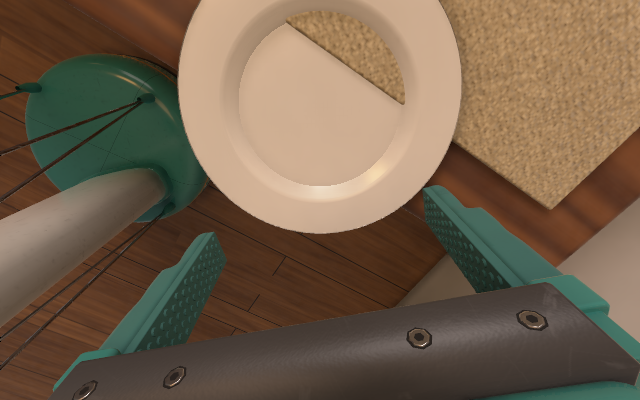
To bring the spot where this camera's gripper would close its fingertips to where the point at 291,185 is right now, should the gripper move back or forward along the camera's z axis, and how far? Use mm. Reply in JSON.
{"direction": "forward", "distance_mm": 176}

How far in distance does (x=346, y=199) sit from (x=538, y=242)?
26.5cm

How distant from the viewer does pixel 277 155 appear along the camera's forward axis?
0.317 m

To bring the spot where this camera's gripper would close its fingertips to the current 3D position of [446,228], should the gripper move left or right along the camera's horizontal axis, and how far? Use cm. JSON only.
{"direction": "right", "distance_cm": 5.4}

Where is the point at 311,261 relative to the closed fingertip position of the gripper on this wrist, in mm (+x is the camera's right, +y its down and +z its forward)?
(-38, 264, 1126)

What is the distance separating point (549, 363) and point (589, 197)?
16.47 inches

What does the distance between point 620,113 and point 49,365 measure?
95.22 inches

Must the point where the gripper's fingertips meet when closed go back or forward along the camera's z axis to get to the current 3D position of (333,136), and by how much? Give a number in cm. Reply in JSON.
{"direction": "forward", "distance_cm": 15.6}

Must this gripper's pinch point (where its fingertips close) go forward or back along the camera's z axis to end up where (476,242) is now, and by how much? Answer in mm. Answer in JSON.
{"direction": "back", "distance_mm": 56}

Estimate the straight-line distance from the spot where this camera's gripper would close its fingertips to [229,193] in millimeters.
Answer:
197

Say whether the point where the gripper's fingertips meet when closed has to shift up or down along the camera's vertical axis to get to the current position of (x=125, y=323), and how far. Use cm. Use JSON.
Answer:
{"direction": "down", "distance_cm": 2.9}

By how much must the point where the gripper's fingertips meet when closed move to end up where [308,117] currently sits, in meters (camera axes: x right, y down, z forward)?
(-0.012, -0.102, 0.148)

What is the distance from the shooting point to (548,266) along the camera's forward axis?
79mm

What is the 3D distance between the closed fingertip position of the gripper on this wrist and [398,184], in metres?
0.190

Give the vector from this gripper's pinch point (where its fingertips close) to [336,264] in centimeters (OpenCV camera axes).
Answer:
(7.5, 27.9, 113.3)

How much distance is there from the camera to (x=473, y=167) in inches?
12.93

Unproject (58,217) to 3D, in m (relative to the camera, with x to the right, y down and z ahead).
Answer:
(-0.522, 0.035, 0.565)

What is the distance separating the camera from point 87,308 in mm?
1390

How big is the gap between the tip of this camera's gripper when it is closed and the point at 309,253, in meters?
1.132

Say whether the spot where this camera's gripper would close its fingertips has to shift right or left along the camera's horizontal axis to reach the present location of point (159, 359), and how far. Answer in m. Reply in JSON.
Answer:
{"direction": "left", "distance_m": 0.036}
